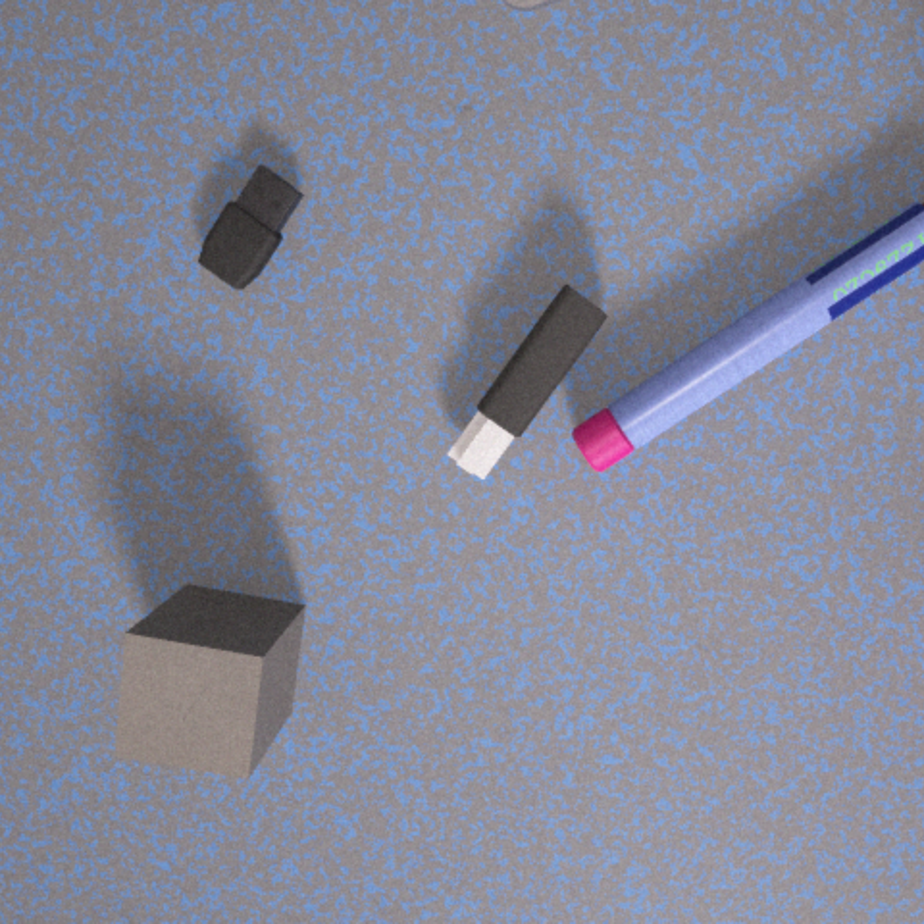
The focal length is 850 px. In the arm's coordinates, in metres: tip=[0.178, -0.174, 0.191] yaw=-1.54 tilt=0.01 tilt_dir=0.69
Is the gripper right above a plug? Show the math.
Plug: at (528, 380)
Going straight down, the gripper lands at: (534, 484)
Error right in the picture ≈ -0.001 m
Error up in the picture ≈ 0.031 m
Picture right, in the arm's axes = (cos(yaw), sin(yaw)) = (cos(-1.54), sin(-1.54)) = (0.031, -1.000)
Picture up, in the arm's axes = (-sin(yaw), cos(yaw)) = (1.000, 0.031)
Move = error right × picture right + error up × picture up = -0.001 × (0.031, -1.000) + 0.031 × (1.000, 0.031) = (0.031, 0.002) m
Goal = tip + move = (0.178, -0.174) + (0.031, 0.002) = (0.209, -0.172) m
Length of the move = √(0.031² + 0.002²) = 0.031 m
Lined up (within 0.02 m)? 0.031 ≥ 0.02, so no
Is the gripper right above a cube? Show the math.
Cube: at (208, 680)
Going straight down, the gripper lands at: (534, 484)
Error right in the picture ≈ -0.079 m
Error up in the picture ≈ -0.044 m
Picture right, in the arm's axes = (cos(yaw), sin(yaw)) = (cos(-1.54), sin(-1.54)) = (0.031, -1.000)
Picture up, in the arm's axes = (-sin(yaw), cos(yaw)) = (1.000, 0.031)
Move = error right × picture right + error up × picture up = -0.079 × (0.031, -1.000) + (-0.044) × (1.000, 0.031) = (-0.046, 0.078) m
Goal = tip + move = (0.178, -0.174) + (-0.046, 0.078) = (0.132, -0.096) m
Length of the move = √((-0.046)² + 0.078²) = 0.091 m
Lined up (within 0.02 m)? 0.091 ≥ 0.02, so no
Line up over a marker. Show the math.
Marker: at (774, 326)
Going straight down, the gripper lands at: (534, 484)
Error right in the picture ≈ 0.060 m
Error up in the picture ≈ 0.045 m
Picture right, in the arm's axes = (cos(yaw), sin(yaw)) = (cos(-1.54), sin(-1.54)) = (0.031, -1.000)
Picture up, in the arm's axes = (-sin(yaw), cos(yaw)) = (1.000, 0.031)
Move = error right × picture right + error up × picture up = 0.060 × (0.031, -1.000) + 0.045 × (1.000, 0.031) = (0.047, -0.059) m
Goal = tip + move = (0.178, -0.174) + (0.047, -0.059) = (0.225, -0.233) m
Length of the move = √(0.047² + (-0.059)²) = 0.075 m
Lined up before the move (within 0.02 m)? 0.075 ≥ 0.02, so no
